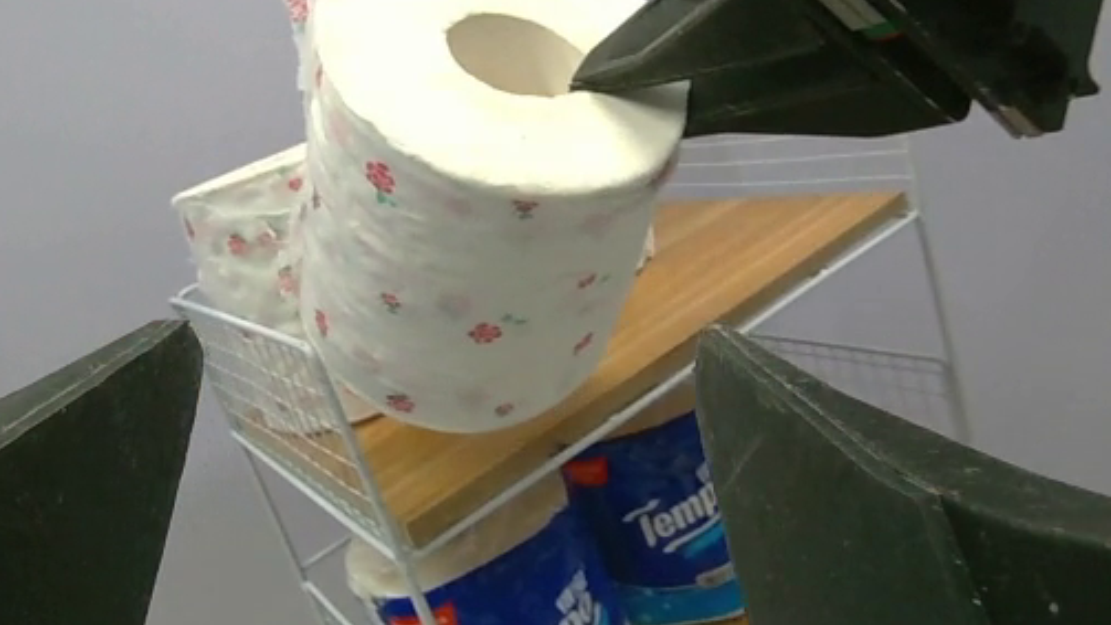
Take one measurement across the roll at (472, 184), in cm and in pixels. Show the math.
Physical size ≈ 10.0 cm
Endpoints: (312, 200), (673, 166)
Size in the image = sqrt((673 - 312)^2 + (200 - 166)^2) = 363 px
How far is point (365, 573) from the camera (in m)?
0.36
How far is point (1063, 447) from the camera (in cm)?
64.1
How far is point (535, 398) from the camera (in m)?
0.27
